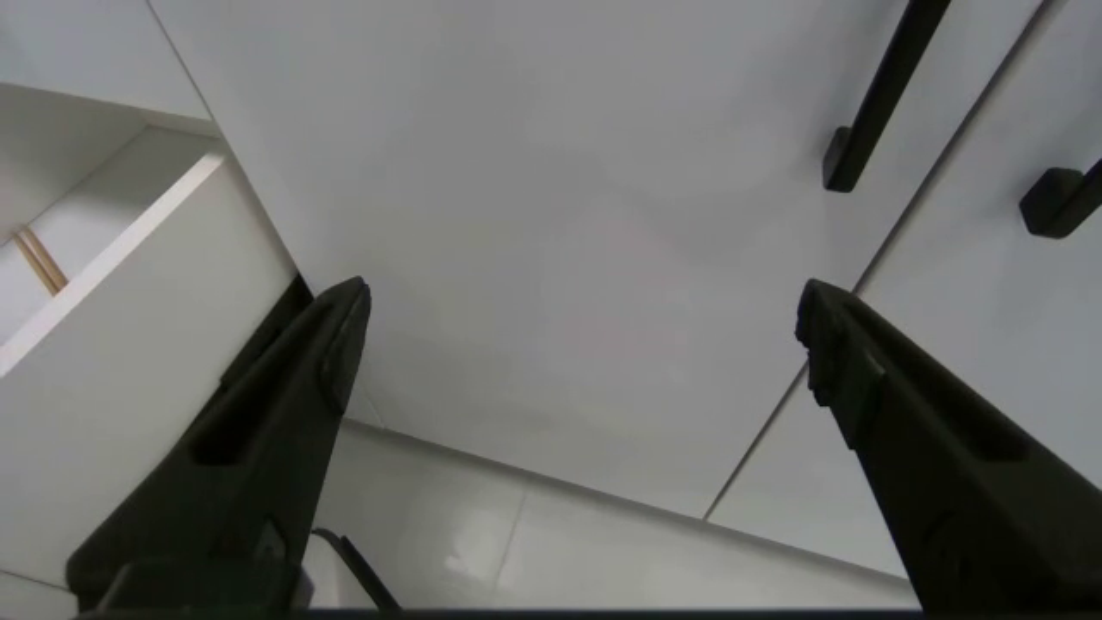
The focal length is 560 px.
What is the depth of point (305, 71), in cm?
30.1
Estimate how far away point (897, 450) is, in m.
0.088
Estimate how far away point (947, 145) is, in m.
0.237
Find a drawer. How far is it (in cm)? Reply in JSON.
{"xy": [159, 238], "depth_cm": 36.4}
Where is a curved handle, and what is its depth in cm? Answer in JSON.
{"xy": [1061, 198], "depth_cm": 22.2}
